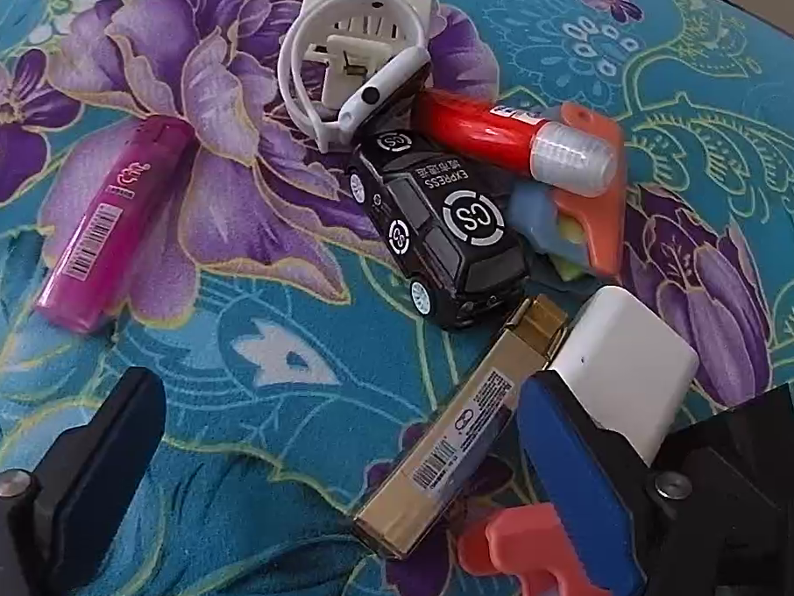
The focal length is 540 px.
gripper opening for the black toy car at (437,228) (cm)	3.7
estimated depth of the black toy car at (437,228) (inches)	5.7
